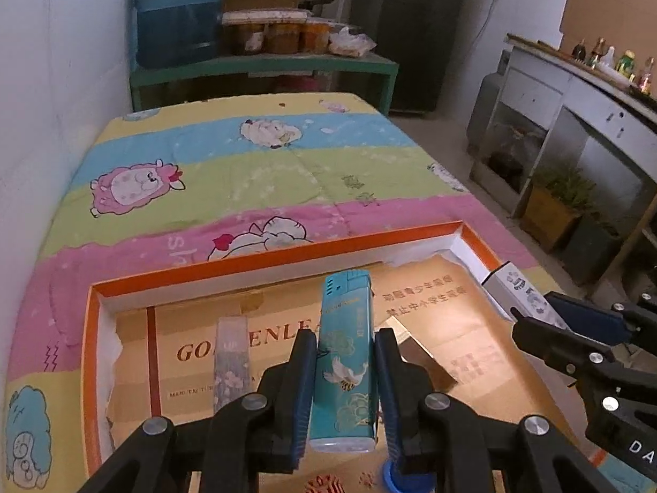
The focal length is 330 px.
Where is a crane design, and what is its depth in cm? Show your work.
Position in the image: (345, 375)
Edges: (332, 363), (362, 380)
Span in the image = √((362 - 332)² + (380 - 363)²) = 34 px
Real span ≈ 1.2 cm
Distance from the camera = focal length · real span / span in the image = 330 · 1.2 / 34 = 11.6 cm
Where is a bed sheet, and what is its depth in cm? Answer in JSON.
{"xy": [243, 162], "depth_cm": 35.9}
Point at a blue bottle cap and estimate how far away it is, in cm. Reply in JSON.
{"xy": [407, 482], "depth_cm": 13.9}
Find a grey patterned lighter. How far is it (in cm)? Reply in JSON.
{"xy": [232, 364], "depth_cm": 16.2}
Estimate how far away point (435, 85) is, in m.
2.005
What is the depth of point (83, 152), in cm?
36.2
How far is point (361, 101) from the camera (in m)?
0.594
